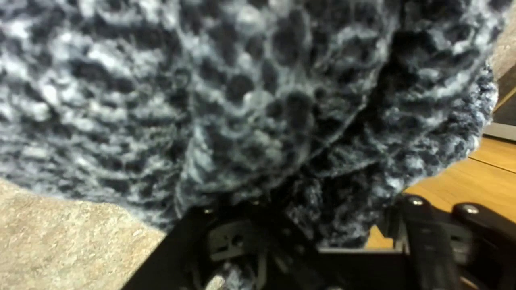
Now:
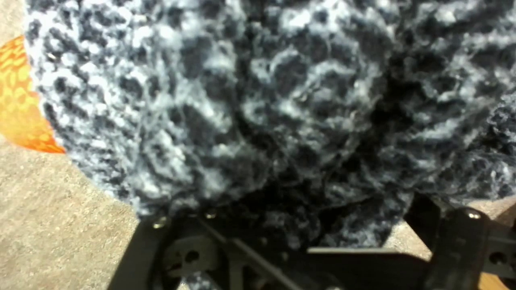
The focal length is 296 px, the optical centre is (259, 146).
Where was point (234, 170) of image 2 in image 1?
moved
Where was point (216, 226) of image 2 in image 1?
on the gripper
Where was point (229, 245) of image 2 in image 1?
on the gripper
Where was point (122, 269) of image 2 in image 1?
on the gripper
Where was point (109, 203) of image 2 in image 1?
[9, 196]
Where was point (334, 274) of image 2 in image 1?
on the gripper
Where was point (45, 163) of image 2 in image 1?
out of view
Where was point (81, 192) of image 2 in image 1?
out of view
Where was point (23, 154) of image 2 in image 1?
out of view
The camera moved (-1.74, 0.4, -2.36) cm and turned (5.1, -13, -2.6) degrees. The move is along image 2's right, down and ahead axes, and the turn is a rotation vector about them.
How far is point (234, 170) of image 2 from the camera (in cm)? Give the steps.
Same point in image 1: it moved, so can't triangulate
Estimated depth: about 8.9 cm
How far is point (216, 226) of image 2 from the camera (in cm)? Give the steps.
Same point in image 1: it moves with the camera, so can't triangulate
Estimated depth: about 10.6 cm
